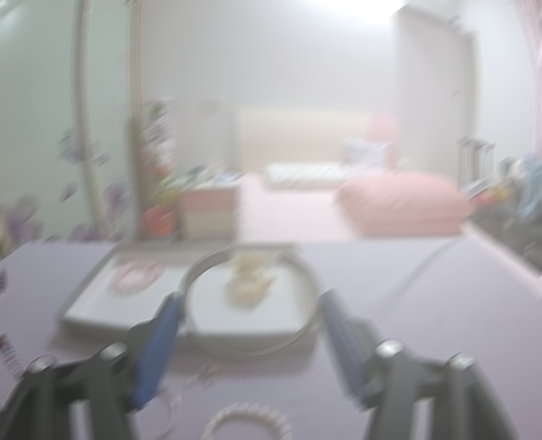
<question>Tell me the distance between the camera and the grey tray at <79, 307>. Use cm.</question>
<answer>30 centimeters</answer>
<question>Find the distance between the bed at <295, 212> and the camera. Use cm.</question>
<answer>153 centimeters</answer>
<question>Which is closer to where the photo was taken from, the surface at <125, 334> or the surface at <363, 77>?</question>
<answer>the surface at <125, 334></answer>
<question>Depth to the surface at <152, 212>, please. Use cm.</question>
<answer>204 centimeters</answer>
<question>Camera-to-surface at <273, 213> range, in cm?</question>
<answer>152 centimeters</answer>
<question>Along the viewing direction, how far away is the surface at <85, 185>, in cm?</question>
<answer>134 centimeters</answer>
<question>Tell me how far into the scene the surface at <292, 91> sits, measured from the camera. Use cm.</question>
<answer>213 centimeters</answer>
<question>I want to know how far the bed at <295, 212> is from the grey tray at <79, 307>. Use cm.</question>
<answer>132 centimeters</answer>
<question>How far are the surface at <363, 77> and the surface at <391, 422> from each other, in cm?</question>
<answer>262 centimeters</answer>
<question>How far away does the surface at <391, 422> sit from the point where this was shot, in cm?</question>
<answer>4 centimeters</answer>
